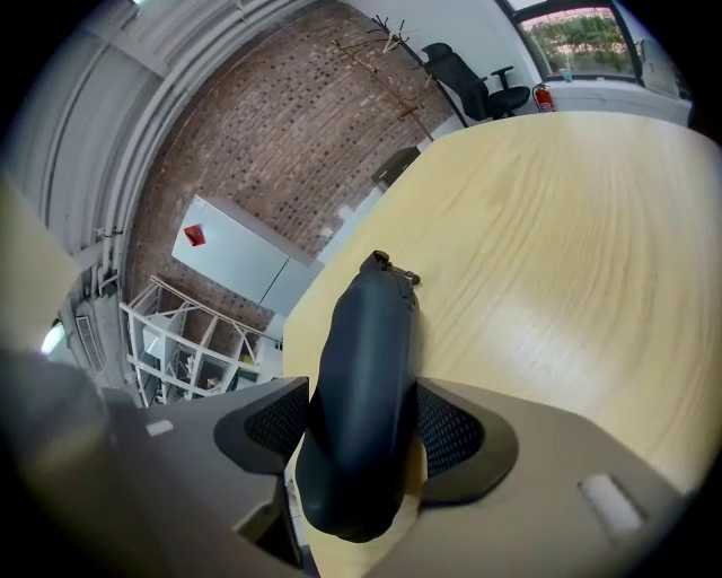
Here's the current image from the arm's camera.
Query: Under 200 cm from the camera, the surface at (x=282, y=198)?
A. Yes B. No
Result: A
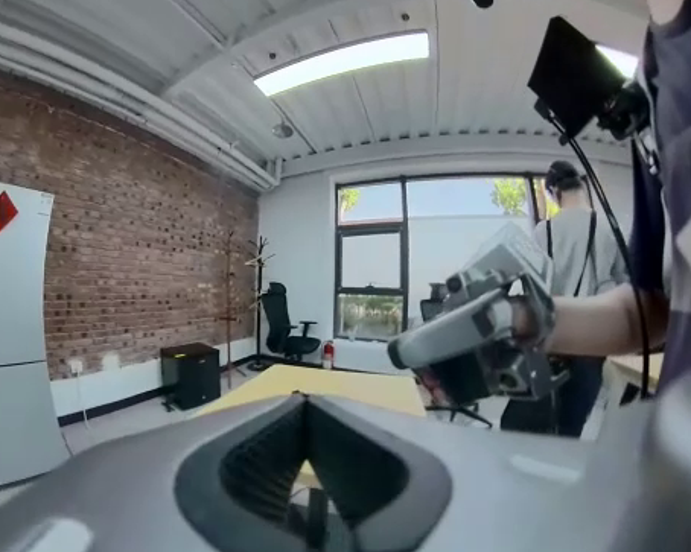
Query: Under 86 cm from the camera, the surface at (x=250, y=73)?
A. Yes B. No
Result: B
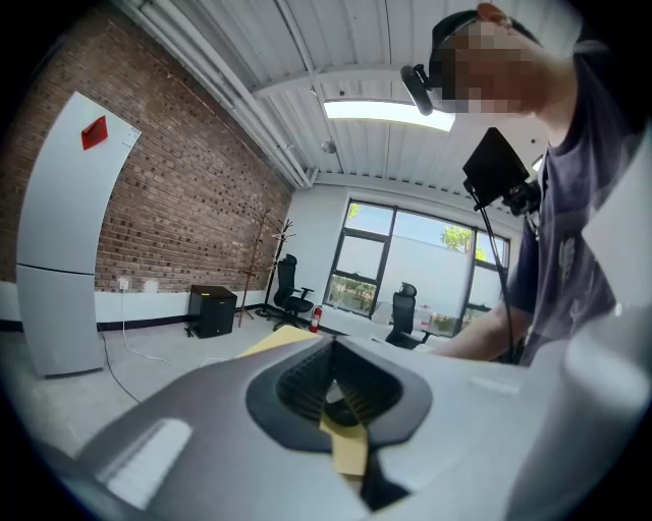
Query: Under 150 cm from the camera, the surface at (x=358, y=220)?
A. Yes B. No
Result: B
